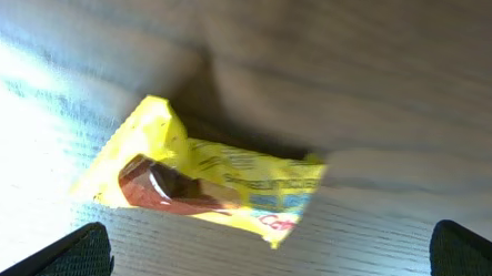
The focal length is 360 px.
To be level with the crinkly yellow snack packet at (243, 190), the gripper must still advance 0.061 metres.
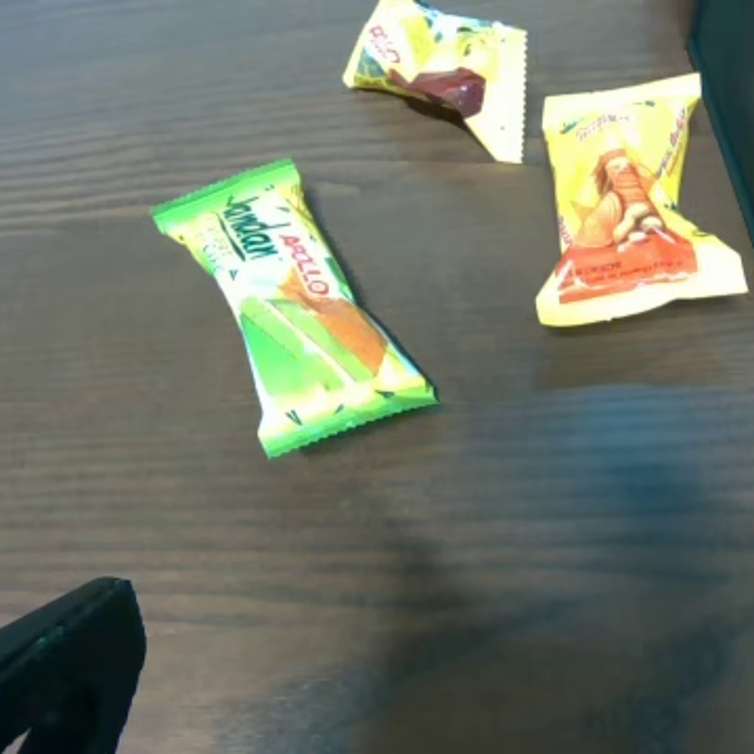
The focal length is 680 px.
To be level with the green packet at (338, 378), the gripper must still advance 0.120 metres.
